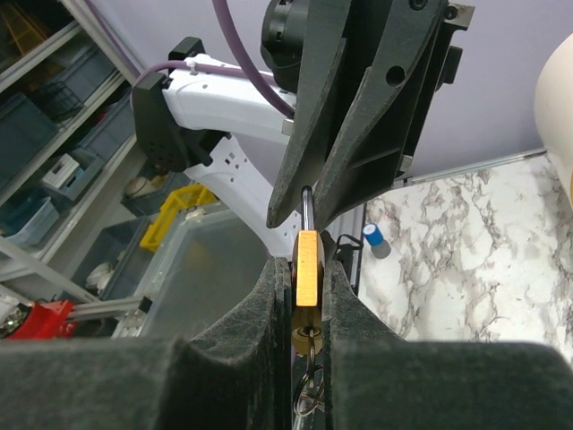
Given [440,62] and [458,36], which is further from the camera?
[458,36]

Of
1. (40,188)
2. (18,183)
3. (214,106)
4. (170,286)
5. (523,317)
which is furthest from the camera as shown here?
(40,188)

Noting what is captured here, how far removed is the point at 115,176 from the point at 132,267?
2.724ft

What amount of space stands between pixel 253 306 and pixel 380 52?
0.404 ft

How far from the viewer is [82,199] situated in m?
2.18

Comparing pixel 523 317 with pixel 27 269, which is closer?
pixel 523 317

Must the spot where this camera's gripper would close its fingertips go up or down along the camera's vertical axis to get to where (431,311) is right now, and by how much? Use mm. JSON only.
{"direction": "down", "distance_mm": 123}

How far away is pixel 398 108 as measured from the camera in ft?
0.60

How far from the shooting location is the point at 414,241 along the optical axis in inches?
25.87

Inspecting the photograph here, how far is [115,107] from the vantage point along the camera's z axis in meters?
2.49

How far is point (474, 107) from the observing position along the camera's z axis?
2.172 feet

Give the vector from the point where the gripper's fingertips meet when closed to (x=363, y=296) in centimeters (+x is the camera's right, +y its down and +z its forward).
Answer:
(12.0, 11.7, 48.8)

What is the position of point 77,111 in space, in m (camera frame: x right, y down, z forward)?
(-1.165, -0.580, 2.296)

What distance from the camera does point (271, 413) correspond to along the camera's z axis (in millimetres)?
63

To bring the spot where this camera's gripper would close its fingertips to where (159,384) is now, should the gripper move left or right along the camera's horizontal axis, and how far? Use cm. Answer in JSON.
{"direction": "left", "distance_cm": 2.1}

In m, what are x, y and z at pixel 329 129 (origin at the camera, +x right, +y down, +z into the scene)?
(0.020, -0.038, 0.174)

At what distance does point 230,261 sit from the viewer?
88.2 centimetres

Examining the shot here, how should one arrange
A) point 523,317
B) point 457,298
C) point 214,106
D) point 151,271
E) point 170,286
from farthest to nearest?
point 151,271 > point 170,286 > point 457,298 > point 523,317 > point 214,106

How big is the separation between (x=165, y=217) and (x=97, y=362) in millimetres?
2542

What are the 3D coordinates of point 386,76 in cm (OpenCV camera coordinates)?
(4.3, -6.0, 16.4)

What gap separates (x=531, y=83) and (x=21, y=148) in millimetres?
2099

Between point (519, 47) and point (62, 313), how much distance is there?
3.745ft

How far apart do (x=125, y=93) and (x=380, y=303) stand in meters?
2.50

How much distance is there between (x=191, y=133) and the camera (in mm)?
429

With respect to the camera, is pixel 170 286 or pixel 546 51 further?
pixel 170 286

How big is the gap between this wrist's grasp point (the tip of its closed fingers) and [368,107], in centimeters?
7.1

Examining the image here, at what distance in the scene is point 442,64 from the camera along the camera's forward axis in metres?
0.19
